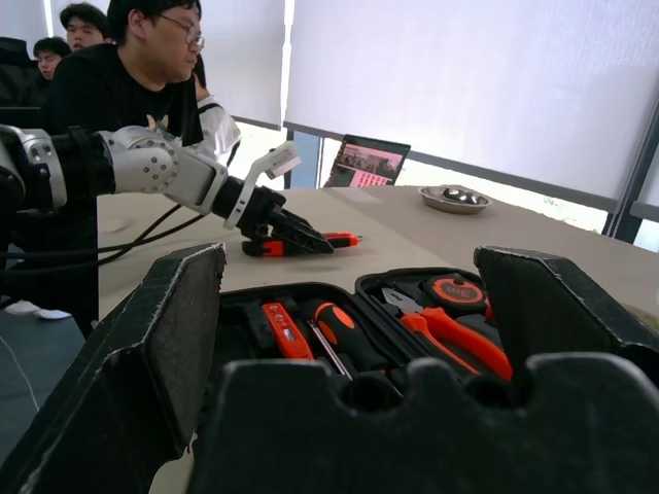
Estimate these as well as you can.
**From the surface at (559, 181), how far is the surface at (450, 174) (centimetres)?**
I get 30.2 centimetres.

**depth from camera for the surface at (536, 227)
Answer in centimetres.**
I'd estimate 70.6 centimetres.

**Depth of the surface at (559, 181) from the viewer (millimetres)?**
The depth is 937 millimetres.

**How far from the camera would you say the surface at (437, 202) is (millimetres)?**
I'd say 742 millimetres.

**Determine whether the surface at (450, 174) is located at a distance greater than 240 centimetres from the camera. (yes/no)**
no

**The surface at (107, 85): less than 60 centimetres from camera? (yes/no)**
no

